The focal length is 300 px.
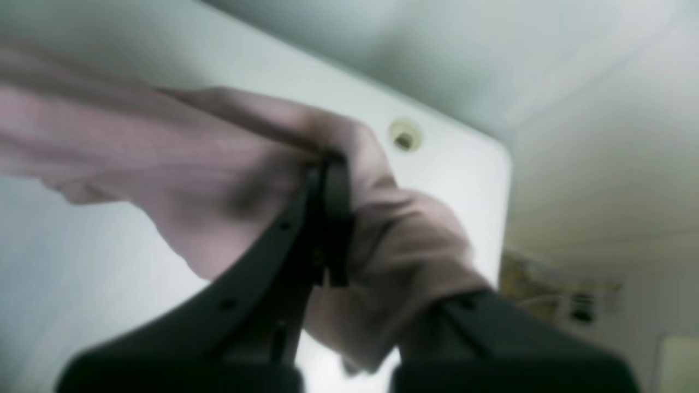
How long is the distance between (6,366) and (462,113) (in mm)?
715

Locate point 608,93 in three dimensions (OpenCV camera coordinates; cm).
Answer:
(38.6, -15.5, 44.2)

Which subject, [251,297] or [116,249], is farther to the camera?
[116,249]

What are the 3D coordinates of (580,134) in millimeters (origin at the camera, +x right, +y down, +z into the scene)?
(406, -111, 524)

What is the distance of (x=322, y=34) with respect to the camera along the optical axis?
0.515m

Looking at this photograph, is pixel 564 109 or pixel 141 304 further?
pixel 564 109

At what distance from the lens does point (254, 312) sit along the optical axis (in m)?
0.060

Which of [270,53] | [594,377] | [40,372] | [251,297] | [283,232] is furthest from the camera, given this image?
[270,53]

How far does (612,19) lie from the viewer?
1.186ft

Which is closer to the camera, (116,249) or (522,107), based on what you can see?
(116,249)

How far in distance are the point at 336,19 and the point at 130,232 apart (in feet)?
1.417

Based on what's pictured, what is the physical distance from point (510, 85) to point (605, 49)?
0.124m

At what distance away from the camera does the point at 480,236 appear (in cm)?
50.5

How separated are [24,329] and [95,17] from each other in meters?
0.410

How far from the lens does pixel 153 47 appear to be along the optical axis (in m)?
0.431

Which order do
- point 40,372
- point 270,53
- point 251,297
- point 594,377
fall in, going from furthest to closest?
point 270,53 > point 40,372 > point 251,297 > point 594,377

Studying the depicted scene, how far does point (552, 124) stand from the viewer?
52.9 cm

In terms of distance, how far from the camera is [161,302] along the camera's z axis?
13.92 inches

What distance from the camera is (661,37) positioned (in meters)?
0.357

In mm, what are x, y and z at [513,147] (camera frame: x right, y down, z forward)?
(331, -101, 605)

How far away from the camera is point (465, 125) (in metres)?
0.582

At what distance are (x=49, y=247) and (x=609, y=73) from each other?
751 mm

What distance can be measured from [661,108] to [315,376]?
619mm
